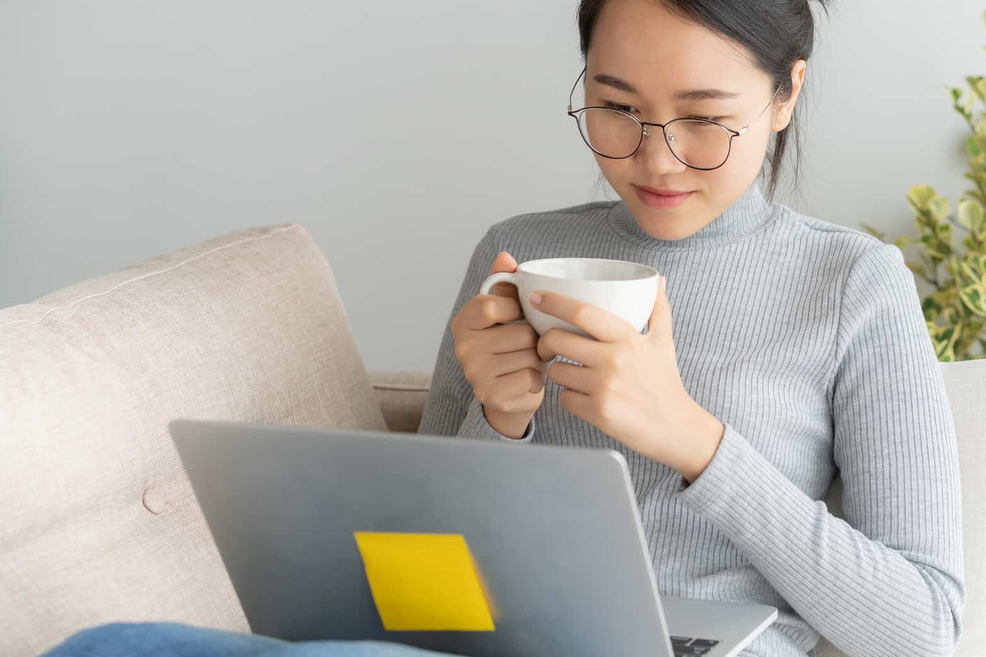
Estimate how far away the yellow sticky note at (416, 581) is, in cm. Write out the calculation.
Opposite edges: (354, 534), (494, 629)
Actual span ≈ 11.6 cm
Span in the image = √((494 - 354)² + (629 - 534)²) = 169 px
Focal length ≈ 1140 px
Distance from the camera = focal length × actual span / span in the image = 1140 × 11.6 / 169 = 78.2 cm
